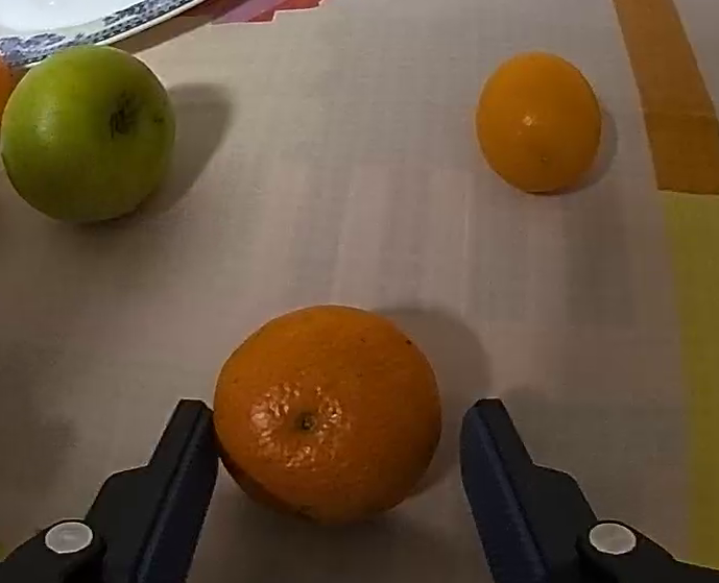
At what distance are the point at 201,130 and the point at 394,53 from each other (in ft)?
0.219

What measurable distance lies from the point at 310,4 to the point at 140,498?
188mm

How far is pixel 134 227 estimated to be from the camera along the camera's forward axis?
17.3 centimetres

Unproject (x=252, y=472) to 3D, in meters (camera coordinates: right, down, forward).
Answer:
(-0.018, 0.032, 0.108)

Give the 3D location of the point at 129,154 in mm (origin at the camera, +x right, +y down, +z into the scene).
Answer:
(-58, -34, 154)

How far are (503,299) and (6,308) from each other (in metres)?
0.136

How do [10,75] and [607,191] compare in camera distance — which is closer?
[607,191]

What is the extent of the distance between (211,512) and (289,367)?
0.046 meters

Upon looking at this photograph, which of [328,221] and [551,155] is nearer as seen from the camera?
[551,155]

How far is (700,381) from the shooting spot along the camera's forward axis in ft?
0.428

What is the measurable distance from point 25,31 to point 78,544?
0.239 meters

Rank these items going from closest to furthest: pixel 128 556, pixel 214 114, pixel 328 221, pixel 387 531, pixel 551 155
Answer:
pixel 128 556 → pixel 387 531 → pixel 551 155 → pixel 328 221 → pixel 214 114

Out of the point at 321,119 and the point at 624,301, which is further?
the point at 321,119

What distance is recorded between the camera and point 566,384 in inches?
5.34

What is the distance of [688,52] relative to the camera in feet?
0.601

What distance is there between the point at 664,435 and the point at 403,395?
62 mm

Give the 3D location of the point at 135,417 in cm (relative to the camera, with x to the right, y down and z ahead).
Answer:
(-5.3, 3.0, 14.4)

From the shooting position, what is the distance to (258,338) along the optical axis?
11.6cm

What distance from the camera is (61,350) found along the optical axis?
15.6 cm

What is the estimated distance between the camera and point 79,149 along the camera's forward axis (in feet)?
0.473

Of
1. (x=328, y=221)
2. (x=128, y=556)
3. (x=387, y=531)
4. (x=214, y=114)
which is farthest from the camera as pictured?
(x=214, y=114)

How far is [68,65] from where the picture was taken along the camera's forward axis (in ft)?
0.478

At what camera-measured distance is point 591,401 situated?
0.133m
